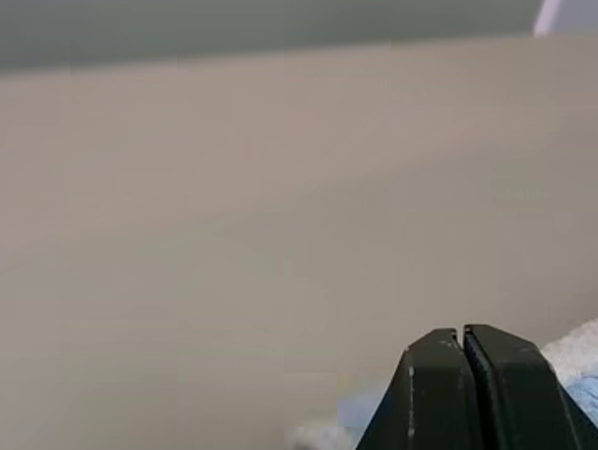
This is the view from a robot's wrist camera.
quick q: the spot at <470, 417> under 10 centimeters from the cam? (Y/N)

Y

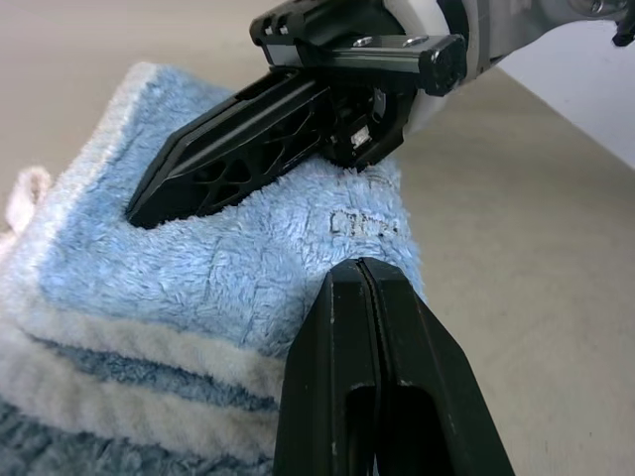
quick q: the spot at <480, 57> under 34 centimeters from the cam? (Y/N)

Y

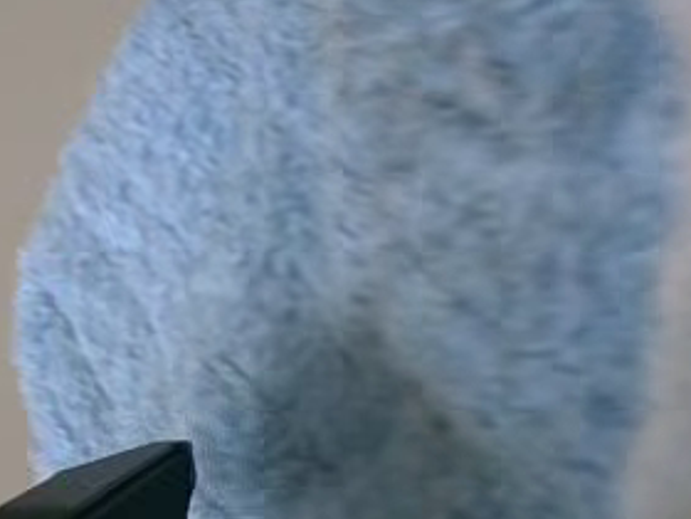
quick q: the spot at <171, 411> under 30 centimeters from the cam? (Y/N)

Y

